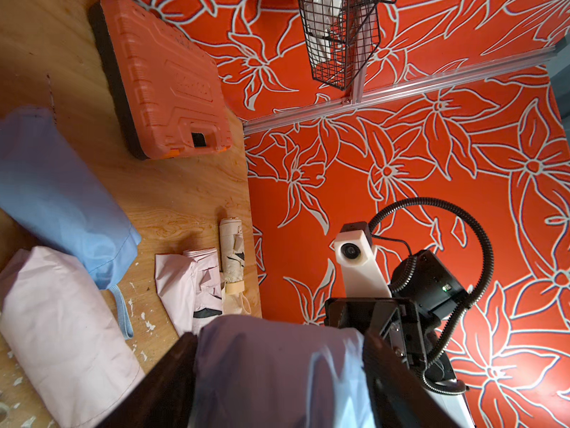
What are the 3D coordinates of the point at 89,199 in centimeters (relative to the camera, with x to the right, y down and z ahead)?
(-18.9, -1.4, 22.7)

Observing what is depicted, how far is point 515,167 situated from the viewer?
699mm

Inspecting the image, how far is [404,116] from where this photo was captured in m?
0.779

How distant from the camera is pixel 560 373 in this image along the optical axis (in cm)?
64.7

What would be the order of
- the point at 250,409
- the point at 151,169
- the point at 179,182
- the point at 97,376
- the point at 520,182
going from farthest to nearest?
the point at 520,182 > the point at 179,182 > the point at 151,169 > the point at 97,376 > the point at 250,409

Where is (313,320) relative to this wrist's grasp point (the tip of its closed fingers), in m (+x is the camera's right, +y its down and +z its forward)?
(0.096, 0.281, 0.709)

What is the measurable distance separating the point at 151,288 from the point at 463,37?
86.4 cm

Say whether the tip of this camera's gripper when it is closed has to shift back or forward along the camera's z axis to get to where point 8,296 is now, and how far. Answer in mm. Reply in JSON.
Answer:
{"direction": "forward", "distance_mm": 75}

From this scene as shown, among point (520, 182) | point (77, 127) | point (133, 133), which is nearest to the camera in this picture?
point (77, 127)

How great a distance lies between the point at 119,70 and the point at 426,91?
2.743 feet

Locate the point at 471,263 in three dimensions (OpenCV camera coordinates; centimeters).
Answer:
(53.9, 13.2, 70.8)

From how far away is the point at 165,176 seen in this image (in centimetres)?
40.4

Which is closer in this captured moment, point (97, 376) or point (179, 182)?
point (97, 376)

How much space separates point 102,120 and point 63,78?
5.1 cm

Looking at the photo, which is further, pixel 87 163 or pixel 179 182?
pixel 179 182

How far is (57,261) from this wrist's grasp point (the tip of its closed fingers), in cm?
20.6

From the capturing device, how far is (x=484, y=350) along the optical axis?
2.259 ft

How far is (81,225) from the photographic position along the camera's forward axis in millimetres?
219

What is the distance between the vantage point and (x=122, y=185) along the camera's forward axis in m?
0.316

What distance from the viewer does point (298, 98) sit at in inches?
30.54

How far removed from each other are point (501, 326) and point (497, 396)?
0.174 m

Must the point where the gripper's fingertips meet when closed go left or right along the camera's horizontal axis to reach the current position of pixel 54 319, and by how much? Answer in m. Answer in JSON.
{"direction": "left", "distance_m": 0.184}

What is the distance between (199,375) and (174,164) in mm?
412

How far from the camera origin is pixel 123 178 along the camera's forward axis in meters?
0.319

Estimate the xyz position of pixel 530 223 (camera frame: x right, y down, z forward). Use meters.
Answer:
(0.681, 0.024, 0.681)

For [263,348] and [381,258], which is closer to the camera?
[263,348]

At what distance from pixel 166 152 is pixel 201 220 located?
0.609 feet
